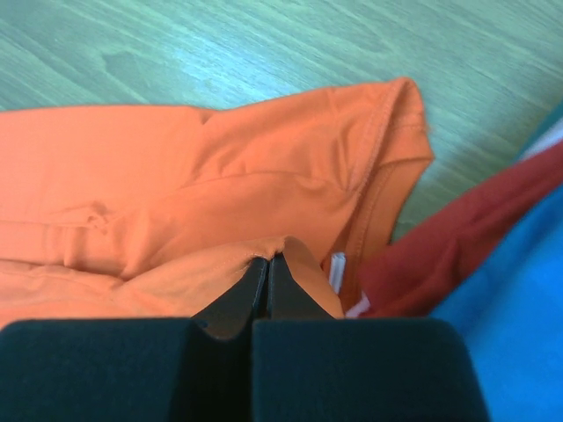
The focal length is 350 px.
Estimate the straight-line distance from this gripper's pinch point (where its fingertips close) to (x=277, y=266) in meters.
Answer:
0.028

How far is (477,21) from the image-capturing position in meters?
0.203

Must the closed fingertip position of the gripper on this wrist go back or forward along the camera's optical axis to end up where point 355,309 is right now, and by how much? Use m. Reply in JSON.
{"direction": "forward", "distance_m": 0.057}

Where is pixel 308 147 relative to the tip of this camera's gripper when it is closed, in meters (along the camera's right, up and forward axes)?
(0.022, 0.062, 0.074)

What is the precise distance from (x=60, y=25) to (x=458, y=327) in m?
0.347

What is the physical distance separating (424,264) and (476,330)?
47 mm

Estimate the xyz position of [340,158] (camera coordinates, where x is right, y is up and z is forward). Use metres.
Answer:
(0.036, 0.034, 0.216)

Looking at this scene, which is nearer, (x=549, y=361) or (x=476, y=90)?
(x=549, y=361)

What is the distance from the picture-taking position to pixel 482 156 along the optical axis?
0.216m

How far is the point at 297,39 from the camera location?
0.231 meters

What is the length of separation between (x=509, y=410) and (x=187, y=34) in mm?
282

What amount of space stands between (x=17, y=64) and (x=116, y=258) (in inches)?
7.38

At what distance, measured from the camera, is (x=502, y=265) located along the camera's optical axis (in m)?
0.135

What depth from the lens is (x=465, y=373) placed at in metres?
0.030

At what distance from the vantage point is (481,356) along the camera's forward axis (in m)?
0.124

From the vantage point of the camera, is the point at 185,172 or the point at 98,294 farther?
the point at 98,294

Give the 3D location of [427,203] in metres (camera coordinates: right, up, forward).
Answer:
(0.096, 0.006, 0.229)

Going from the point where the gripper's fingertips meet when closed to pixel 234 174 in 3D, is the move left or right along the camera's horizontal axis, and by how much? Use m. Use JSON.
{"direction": "left", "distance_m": 0.029}

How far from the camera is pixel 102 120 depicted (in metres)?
0.278

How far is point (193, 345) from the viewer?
0.124 feet

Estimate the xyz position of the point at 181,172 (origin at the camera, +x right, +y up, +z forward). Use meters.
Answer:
(-0.077, 0.030, 0.258)

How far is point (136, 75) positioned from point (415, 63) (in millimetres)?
204

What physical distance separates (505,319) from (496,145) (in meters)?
0.131

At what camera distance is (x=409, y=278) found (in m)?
0.171

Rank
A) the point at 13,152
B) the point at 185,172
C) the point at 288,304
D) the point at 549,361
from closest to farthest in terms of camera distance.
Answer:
1. the point at 288,304
2. the point at 549,361
3. the point at 185,172
4. the point at 13,152

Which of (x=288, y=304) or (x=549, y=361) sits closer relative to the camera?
(x=288, y=304)

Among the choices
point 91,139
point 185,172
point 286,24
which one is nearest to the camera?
point 286,24
